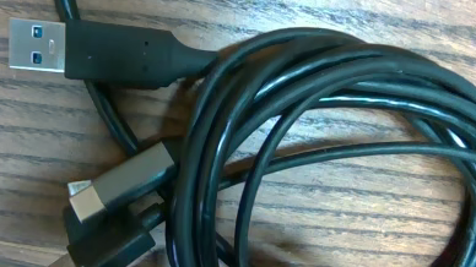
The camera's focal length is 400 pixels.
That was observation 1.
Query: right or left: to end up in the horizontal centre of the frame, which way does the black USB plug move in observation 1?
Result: Right.
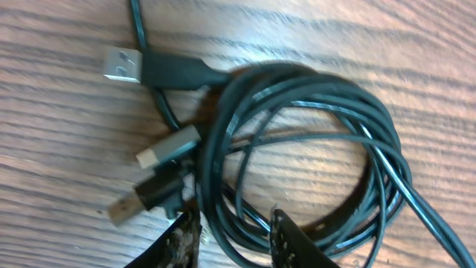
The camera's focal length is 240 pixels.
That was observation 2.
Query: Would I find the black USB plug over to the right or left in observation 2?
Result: Left.
